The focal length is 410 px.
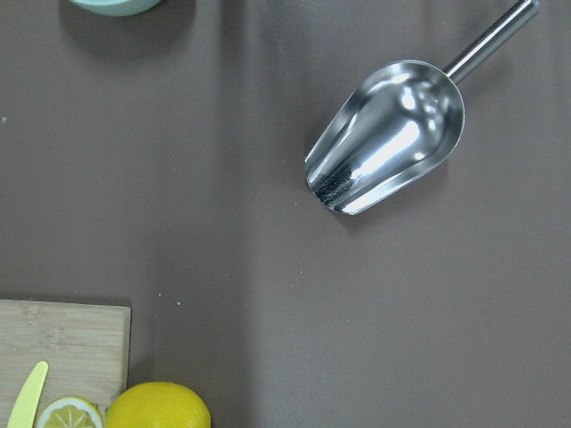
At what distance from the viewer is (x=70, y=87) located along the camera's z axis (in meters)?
0.402

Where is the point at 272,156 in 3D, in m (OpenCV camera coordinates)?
(-0.013, -0.054, 0.393)

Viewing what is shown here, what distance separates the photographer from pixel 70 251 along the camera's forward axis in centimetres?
39.3

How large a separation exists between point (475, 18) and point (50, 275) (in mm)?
475

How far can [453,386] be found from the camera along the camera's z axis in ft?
1.236

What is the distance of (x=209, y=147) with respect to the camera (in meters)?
0.395

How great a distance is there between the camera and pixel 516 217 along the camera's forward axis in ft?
1.259

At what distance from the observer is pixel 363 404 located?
1.240 feet

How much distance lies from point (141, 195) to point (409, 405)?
31.6 centimetres

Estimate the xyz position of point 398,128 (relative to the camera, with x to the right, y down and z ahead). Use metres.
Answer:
(0.099, -0.075, 0.367)

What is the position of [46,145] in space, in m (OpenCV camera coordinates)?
(-0.233, -0.065, 0.399)

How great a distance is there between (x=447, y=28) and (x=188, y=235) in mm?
317

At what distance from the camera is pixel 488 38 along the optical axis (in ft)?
1.128

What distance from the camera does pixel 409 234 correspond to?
0.385 m

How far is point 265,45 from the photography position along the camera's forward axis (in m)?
0.399

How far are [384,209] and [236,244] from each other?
143mm

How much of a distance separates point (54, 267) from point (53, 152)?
11.1cm

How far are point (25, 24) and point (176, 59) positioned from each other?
15.7cm
